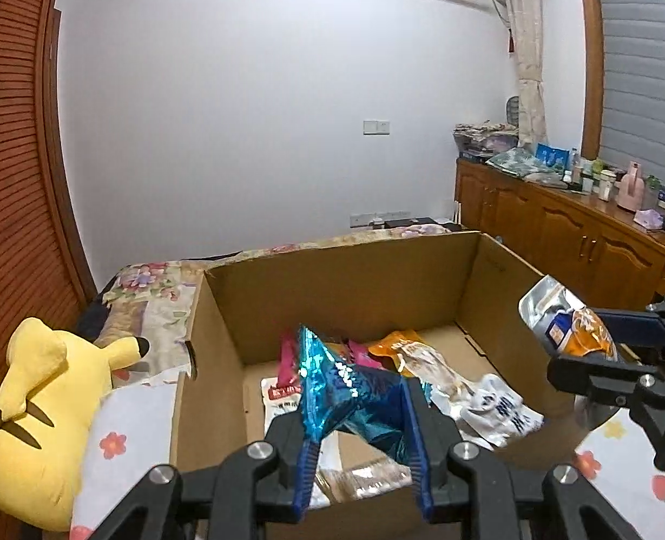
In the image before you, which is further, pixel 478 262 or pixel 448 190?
pixel 448 190

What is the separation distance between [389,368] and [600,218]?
4.336ft

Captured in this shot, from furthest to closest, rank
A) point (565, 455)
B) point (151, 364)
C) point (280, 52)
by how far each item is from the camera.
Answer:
point (280, 52) > point (151, 364) > point (565, 455)

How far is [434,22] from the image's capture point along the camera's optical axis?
63.77 inches

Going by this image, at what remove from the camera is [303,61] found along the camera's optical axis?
1.622 m

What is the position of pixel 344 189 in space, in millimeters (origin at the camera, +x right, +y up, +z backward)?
(69, 504, -2045)

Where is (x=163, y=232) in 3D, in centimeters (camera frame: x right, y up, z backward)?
(-105.0, 24.7, -187.1)

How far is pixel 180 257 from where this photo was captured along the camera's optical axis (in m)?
1.970

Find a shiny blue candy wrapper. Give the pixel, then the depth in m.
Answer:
[341, 385], 0.099 m

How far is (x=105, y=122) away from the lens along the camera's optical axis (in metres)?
1.466

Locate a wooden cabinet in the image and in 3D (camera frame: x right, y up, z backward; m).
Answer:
[585, 239], at (1.107, 0.165, -1.155)

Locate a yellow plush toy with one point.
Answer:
[38,402]

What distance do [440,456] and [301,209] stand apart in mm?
2025

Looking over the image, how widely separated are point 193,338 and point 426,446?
0.191m

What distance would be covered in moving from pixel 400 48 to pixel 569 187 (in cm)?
127.2

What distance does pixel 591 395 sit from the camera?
98mm

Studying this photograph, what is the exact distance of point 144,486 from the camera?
5.7 cm

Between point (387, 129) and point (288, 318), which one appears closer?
point (288, 318)

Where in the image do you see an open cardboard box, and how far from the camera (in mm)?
[346, 277], 340 mm

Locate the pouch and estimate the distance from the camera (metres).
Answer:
[562,321], 0.127 metres

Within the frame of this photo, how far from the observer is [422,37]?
1659 mm

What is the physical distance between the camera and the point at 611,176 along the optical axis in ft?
3.805
